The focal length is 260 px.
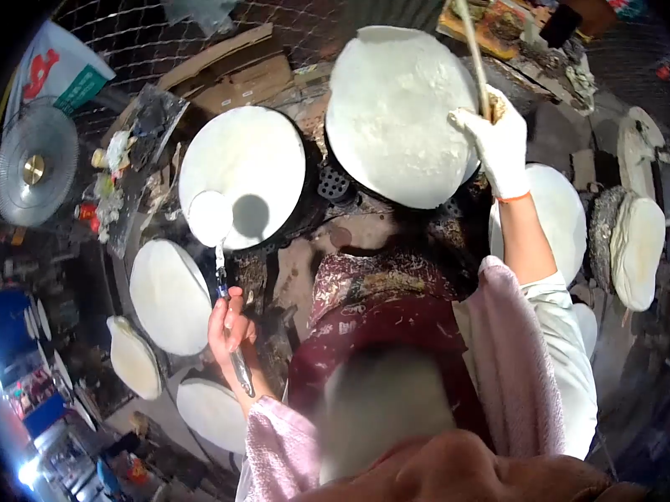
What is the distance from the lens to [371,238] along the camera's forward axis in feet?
4.52

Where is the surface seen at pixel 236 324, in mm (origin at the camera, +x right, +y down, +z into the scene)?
(-134, 96, 320)

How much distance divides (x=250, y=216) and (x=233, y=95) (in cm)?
118.5

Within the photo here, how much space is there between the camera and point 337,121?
53.6cm

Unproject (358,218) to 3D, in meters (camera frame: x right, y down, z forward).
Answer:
(0.125, -0.176, 1.373)

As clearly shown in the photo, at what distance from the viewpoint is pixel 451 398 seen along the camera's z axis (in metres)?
0.18

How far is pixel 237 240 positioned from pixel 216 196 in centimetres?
22.9

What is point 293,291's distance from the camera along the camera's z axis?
56.83 inches

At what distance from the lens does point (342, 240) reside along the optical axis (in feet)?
4.55

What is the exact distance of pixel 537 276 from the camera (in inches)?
11.23

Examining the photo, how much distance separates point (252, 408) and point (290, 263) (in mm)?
1213

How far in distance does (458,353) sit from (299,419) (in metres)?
0.17

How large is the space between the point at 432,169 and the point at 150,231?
4.396ft

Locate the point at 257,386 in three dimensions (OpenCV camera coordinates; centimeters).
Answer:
(-12.5, 20.8, 35.0)

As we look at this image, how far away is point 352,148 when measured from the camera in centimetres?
54.8

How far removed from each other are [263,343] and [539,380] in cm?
107.6

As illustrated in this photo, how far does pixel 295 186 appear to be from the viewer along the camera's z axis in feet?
1.99

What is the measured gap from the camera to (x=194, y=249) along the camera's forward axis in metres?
0.62
